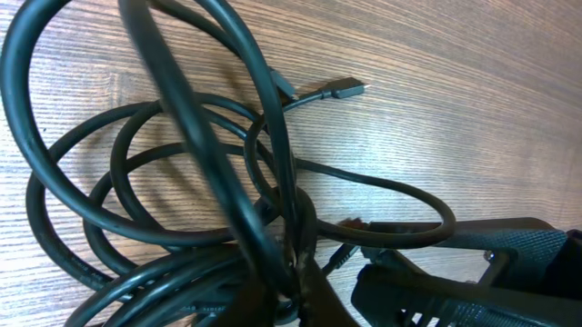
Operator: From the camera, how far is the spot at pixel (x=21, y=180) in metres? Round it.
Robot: 0.13 m
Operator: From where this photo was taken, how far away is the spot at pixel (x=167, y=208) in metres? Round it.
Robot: 0.16 m
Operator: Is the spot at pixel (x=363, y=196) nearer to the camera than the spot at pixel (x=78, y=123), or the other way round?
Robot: the spot at pixel (x=78, y=123)
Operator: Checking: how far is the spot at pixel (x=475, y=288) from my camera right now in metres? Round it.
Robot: 0.09 m
